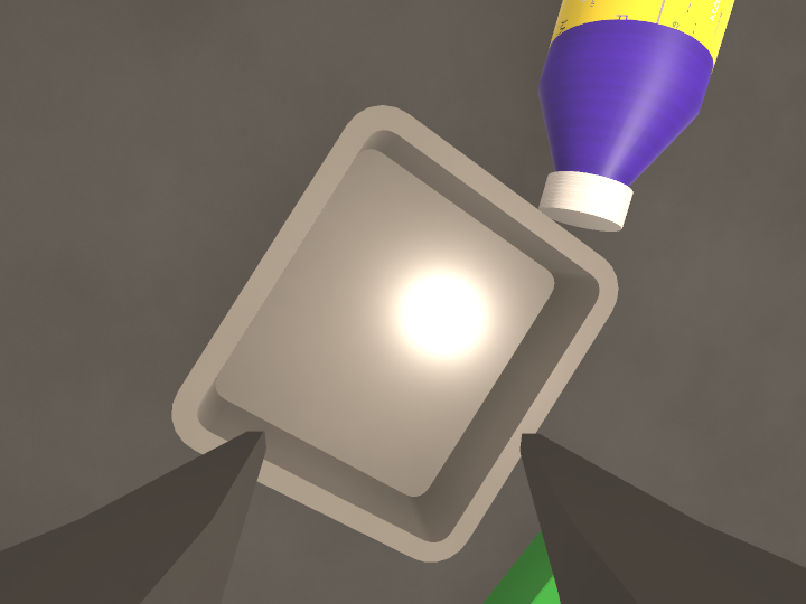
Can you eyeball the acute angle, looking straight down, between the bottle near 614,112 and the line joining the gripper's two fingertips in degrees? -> 75°.
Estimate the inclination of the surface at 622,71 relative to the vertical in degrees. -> 53°.
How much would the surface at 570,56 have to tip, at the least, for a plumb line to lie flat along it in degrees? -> 22°.
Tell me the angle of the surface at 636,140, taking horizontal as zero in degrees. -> 28°.
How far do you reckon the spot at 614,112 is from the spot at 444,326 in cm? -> 9.7 centimeters.
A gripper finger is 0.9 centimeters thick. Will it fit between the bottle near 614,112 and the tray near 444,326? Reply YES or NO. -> NO.
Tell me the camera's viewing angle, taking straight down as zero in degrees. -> 13°.
